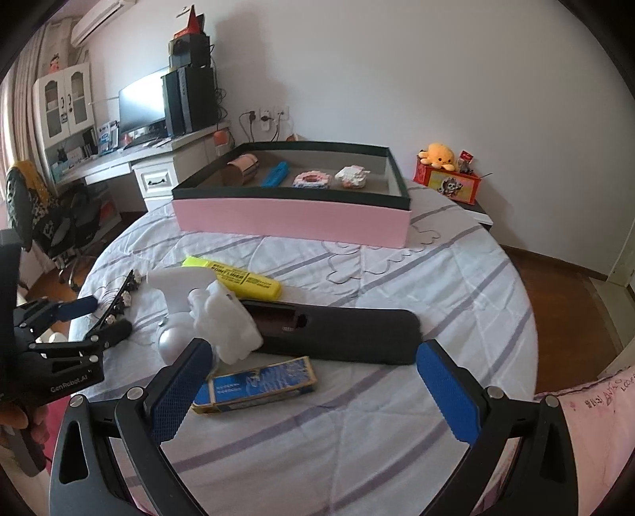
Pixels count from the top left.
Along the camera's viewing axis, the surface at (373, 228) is 9.4 in out.
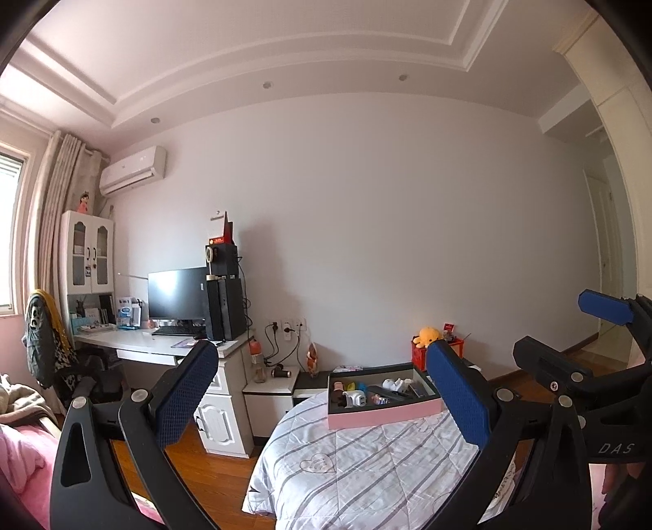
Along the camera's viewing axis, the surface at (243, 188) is 67.7 in out.
